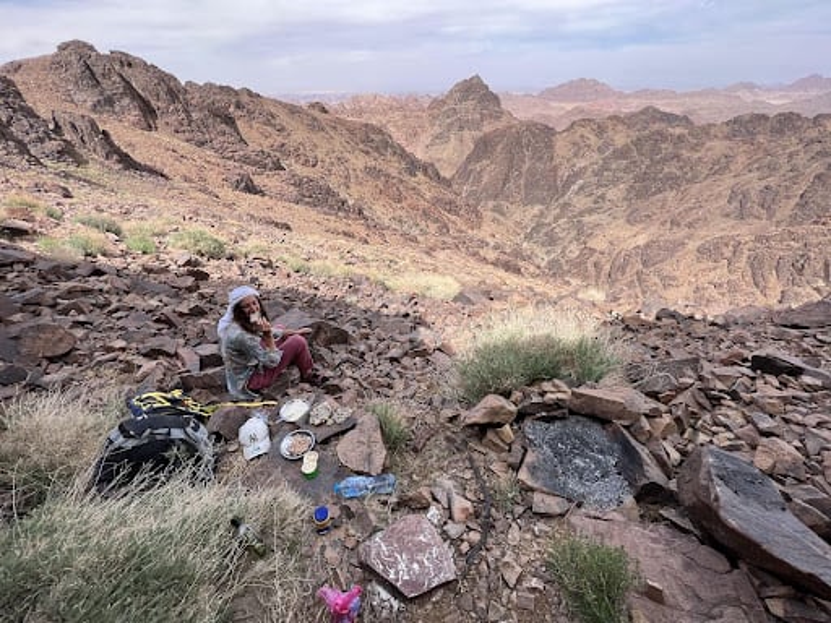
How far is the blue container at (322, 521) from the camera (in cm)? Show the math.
Endpoints: (320, 505), (324, 532)
Physical size ≈ 13.1 cm
Size in the image = sqrt((324 - 320)^2 + (532 - 505)^2) = 27 px
Focal length ≈ 510 px
Depth = focal length * physical size / size in the image = 510 * 13.1 / 27 = 247.4 cm
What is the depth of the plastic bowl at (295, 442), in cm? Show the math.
Endpoints: (279, 444), (315, 444)
Physical size ≈ 21.6 cm
Size in the image = 315 - 279 = 36 px
Depth = focal length * physical size / size in the image = 510 * 21.6 / 36 = 306.0 cm
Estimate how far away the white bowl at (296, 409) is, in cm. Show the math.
Endpoints: (279, 409), (309, 409)
Physical size ≈ 20.0 cm
Size in the image = 309 - 279 = 30 px
Depth = focal length * physical size / size in the image = 510 * 20.0 / 30 = 340.0 cm
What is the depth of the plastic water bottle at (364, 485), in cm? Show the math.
Endpoints: (333, 488), (396, 483)
Physical size ≈ 33.2 cm
Size in the image = sqrt((396 - 333)^2 + (488 - 483)^2) = 63 px
Depth = focal length * physical size / size in the image = 510 * 33.2 / 63 = 268.8 cm
